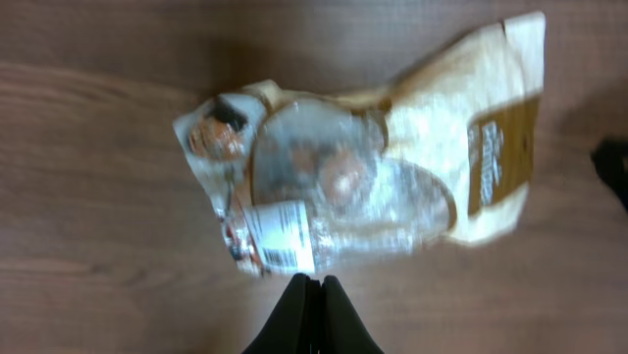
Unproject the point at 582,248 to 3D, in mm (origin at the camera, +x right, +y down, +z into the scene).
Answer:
(226, 59, 267)

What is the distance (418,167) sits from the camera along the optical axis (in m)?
0.190

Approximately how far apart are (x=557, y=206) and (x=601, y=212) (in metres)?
0.037

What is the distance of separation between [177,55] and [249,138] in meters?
0.071

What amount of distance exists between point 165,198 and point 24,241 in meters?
0.131

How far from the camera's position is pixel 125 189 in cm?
23.6

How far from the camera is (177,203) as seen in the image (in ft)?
0.793

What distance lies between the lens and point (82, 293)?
0.285m

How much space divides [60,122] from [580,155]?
1.190 ft

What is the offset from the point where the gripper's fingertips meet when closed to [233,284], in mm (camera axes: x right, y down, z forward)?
(-72, 60, 187)

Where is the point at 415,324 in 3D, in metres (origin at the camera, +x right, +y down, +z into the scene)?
(0.098, 0.142, 0.309)

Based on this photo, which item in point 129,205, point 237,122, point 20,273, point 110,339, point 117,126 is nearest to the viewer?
point 237,122

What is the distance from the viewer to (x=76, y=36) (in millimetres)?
187

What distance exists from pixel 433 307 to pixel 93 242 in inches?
11.91

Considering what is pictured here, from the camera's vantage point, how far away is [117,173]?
0.753ft

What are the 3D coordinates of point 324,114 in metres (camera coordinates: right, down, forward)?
(0.005, -0.037, 0.185)

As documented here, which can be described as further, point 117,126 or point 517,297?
point 517,297

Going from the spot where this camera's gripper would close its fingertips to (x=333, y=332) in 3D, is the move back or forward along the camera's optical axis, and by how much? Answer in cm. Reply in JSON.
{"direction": "back", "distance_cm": 3.3}

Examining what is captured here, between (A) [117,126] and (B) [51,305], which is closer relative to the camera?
(A) [117,126]

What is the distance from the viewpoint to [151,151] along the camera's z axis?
22.2 centimetres

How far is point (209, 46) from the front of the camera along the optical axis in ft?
0.627

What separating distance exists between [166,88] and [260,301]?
0.198 meters

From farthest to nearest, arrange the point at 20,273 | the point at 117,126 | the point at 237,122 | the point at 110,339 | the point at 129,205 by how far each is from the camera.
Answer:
the point at 110,339
the point at 20,273
the point at 129,205
the point at 117,126
the point at 237,122

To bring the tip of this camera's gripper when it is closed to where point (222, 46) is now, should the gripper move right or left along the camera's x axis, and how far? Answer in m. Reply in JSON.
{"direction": "left", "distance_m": 0.055}

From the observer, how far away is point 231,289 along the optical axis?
0.935 ft

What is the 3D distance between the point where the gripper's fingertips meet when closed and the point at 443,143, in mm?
130

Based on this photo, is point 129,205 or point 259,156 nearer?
point 259,156
